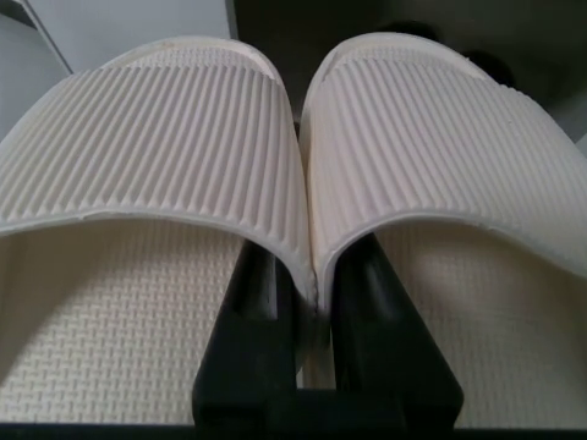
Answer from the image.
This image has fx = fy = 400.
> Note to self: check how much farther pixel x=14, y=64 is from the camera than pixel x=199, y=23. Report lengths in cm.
72.2 cm
